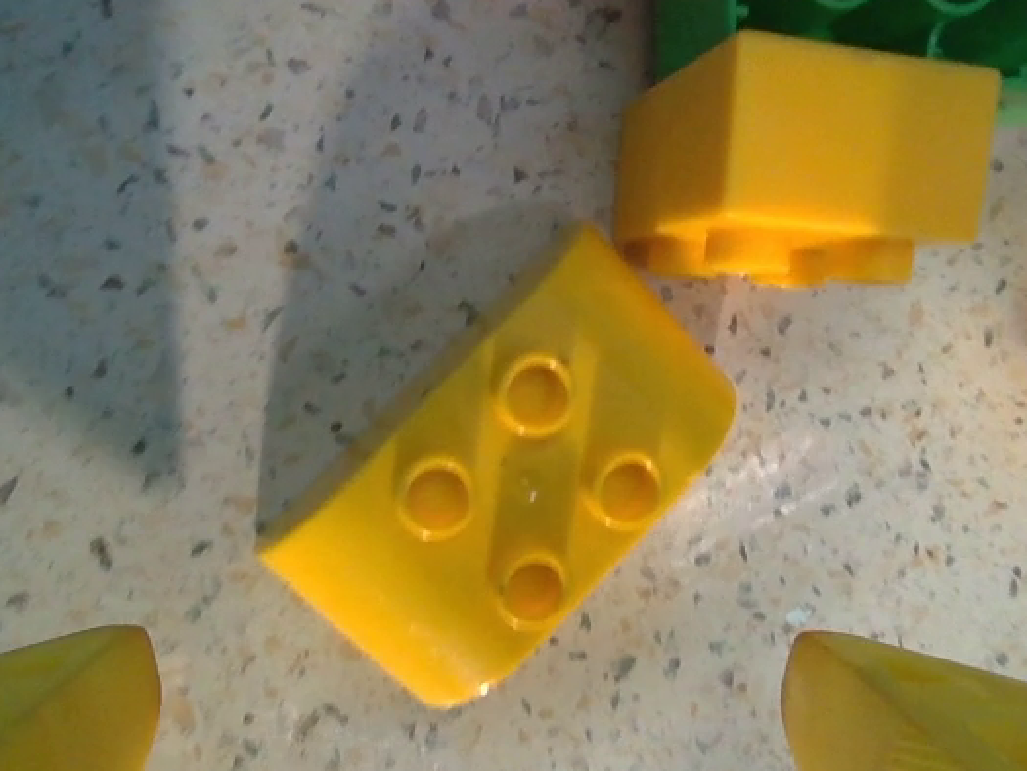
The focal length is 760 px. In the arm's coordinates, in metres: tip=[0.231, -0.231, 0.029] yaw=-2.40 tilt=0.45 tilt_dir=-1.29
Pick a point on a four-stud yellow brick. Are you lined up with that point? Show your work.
Four-stud yellow brick: pixel (507, 492)
Spot straight below the gripper: (468, 672)
Error right in the picture ≈ 0.004 m
Error up in the picture ≈ 0.022 m
Picture right, in the arm's axes = (cos(yaw), sin(yaw)) = (cos(-2.40), sin(-2.40)) = (-0.737, -0.675)
Picture up, in the arm's axes = (-sin(yaw), cos(yaw)) = (0.675, -0.737)
Move = error right · picture right + error up · picture up = 0.004 · (-0.737, -0.675) + 0.022 · (0.675, -0.737) = (0.012, -0.019) m
Target = tip + move = (0.231, -0.231) + (0.012, -0.019) = (0.243, -0.250) m
Distance to move = √(0.012² + (-0.019)²) = 0.022 m
Lined up (within 0.02 m)? 0.022 ≥ 0.02, so no
